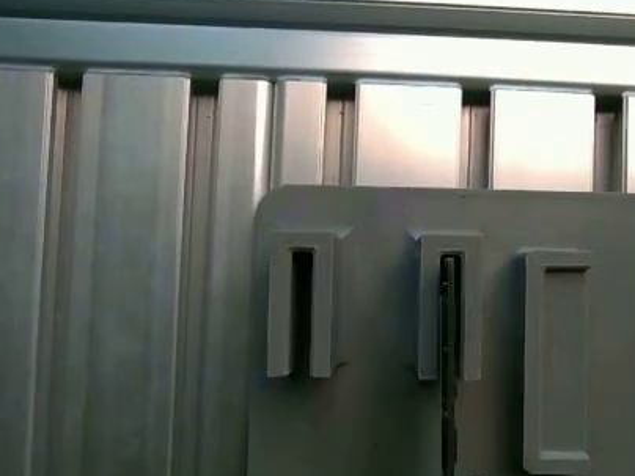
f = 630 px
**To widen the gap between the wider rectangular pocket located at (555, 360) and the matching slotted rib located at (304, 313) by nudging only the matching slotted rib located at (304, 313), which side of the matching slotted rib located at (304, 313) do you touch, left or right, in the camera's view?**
right

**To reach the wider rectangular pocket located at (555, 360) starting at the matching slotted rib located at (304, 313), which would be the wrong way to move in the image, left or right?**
left

